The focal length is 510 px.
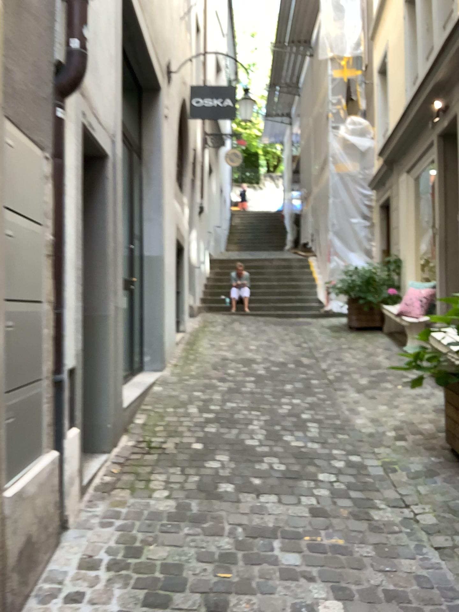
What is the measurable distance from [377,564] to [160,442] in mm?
1725

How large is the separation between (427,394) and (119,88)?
3.56 m

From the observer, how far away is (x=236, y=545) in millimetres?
2297

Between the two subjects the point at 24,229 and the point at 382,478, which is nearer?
the point at 24,229

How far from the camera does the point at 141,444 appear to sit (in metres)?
3.46

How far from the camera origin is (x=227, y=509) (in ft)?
8.59

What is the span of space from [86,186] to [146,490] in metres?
1.93

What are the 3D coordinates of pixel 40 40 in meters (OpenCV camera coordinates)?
(-0.79, -1.09, 2.13)

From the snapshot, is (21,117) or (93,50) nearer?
(21,117)

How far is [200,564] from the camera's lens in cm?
214

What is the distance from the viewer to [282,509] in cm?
264

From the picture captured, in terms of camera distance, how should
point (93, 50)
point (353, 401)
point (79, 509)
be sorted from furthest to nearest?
point (353, 401), point (93, 50), point (79, 509)

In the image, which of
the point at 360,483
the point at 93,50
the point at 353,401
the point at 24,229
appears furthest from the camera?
the point at 353,401

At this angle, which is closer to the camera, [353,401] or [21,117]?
[21,117]

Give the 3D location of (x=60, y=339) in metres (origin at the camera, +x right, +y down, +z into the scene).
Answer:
(-0.78, 0.16, 2.34)

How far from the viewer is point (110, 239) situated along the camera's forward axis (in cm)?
353

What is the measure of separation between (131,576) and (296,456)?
1.53m

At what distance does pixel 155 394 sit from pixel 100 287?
152 cm

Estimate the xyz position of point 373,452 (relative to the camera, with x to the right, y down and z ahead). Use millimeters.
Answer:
(950, 985, 3436)

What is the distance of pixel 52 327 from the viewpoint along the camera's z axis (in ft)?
7.41

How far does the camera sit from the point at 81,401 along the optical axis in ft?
10.7

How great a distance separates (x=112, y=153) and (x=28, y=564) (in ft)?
8.27

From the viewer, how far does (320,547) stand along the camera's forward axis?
7.56 ft
